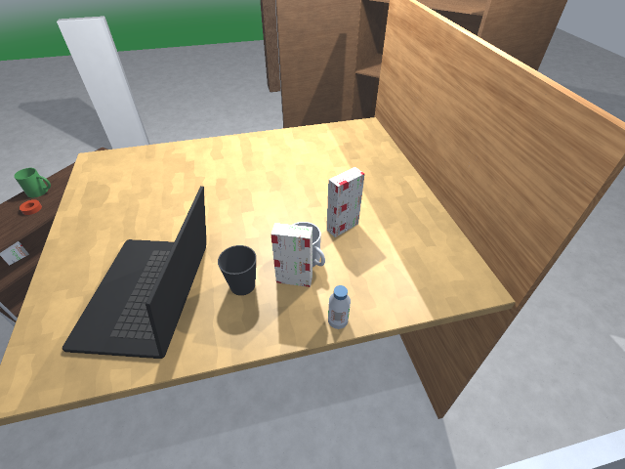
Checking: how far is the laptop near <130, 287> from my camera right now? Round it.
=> Approximately 36 inches.
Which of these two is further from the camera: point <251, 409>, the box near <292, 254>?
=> Point <251, 409>.
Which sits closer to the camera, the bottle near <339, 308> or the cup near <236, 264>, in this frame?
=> The bottle.
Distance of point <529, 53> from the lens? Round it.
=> Approximately 50 inches.
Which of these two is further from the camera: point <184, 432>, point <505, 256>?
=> Point <184, 432>.
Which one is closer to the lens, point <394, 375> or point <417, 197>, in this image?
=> Point <417, 197>.
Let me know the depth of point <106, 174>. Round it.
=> Approximately 51 inches.
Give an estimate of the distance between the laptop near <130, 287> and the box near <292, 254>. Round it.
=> Approximately 17 inches.
